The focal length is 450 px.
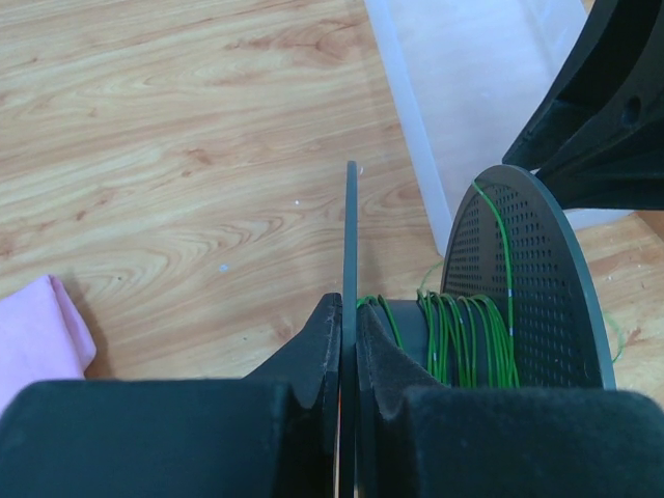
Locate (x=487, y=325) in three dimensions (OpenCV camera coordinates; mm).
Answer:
(58, 29, 166)

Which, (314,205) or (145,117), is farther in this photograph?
(145,117)

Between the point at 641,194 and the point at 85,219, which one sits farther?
the point at 85,219

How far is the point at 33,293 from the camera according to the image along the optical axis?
1.121ft

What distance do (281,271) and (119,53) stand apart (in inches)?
10.78

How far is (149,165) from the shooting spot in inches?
16.04

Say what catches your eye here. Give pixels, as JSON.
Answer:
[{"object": "cables", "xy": [459, 337]}]

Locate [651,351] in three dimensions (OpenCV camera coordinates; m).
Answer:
(0.260, 0.083, 0.350)

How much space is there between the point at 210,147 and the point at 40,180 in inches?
5.96

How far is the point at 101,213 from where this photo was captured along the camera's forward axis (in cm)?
39.6

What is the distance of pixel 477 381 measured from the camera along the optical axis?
0.516ft

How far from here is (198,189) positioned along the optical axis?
40.0cm

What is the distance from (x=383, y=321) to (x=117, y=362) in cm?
27.5

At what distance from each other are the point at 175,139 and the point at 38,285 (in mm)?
166

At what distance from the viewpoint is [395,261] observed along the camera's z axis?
0.38 meters

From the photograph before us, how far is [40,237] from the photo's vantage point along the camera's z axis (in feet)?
1.28

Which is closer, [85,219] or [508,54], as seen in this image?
[85,219]

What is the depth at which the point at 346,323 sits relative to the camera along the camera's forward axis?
0.11 meters
